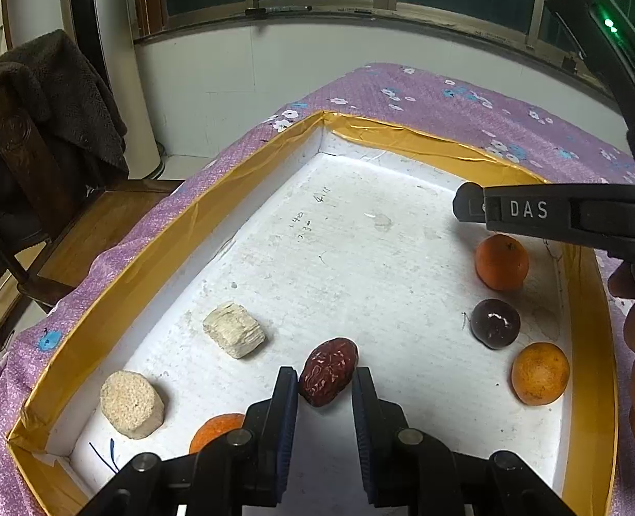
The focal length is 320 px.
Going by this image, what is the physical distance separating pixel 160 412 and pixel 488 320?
0.503 feet

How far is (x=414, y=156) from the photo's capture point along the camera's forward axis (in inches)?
9.38

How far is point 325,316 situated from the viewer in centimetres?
15.3

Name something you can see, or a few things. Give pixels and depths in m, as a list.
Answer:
- wrinkled red date [329, 371]: 0.111 m
- shiny dark fruit [496, 323]: 0.132 m
- tray [586, 337]: 0.121 m

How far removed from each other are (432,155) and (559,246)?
122 mm

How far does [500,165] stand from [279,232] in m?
0.174

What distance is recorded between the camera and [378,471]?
64mm

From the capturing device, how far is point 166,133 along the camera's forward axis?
1.687 m

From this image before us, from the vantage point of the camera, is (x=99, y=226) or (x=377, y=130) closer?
(x=377, y=130)

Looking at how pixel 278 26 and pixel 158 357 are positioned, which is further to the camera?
pixel 278 26

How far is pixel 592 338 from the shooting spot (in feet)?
0.378

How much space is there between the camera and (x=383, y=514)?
0.089 m

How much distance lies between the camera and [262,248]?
7.24 inches

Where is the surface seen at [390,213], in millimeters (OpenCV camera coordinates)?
(49, -31, 211)

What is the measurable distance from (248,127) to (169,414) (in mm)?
1594

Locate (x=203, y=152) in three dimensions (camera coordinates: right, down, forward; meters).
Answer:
(-0.661, -0.625, 1.712)

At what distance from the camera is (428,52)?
0.980m

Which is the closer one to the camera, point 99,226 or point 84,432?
point 84,432
